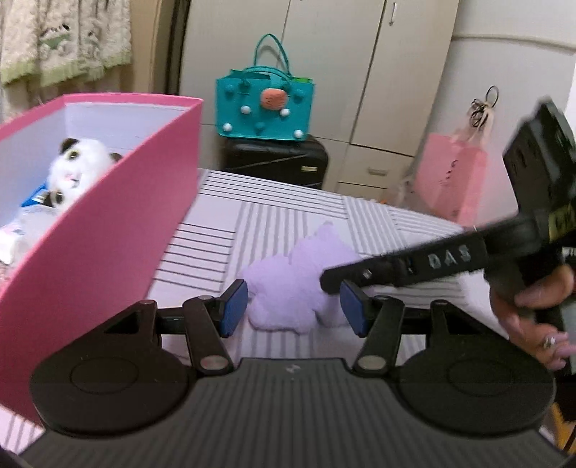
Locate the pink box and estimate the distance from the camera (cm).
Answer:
(108,230), 11.3 cm

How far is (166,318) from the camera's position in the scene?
8.8 centimetres

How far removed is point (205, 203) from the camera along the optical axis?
28.9 centimetres

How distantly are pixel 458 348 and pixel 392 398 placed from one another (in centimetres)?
3.1

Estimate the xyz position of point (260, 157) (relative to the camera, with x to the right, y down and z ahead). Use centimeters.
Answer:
(-9.8, -20.3, 81.8)

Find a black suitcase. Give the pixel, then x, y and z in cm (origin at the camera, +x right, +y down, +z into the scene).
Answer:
(277,162), at (-4.4, -19.1, 83.5)

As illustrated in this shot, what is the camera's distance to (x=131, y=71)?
33.25 inches

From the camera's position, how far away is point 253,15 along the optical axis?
71.8 centimetres

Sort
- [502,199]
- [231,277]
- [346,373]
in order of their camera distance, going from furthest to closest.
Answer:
[502,199] → [231,277] → [346,373]

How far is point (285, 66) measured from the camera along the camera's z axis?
2.763 ft

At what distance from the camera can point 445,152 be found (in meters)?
0.824

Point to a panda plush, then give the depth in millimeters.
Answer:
(77,162), 143 millimeters

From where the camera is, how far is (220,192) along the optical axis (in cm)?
31.3

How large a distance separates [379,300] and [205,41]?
0.986 metres

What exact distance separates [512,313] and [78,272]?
227mm

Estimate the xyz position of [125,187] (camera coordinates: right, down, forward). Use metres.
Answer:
(-0.091, -0.019, 0.126)

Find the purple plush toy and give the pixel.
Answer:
(288, 288)

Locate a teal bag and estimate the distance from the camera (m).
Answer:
(265,104), 0.728 m

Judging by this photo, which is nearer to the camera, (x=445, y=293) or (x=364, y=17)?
(x=445, y=293)

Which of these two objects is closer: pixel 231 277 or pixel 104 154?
pixel 104 154

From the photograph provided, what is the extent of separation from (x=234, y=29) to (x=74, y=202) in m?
0.938

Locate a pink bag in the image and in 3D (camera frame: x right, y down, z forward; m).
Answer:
(450, 179), at (0.539, -0.146, 0.796)

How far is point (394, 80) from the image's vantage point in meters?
0.911
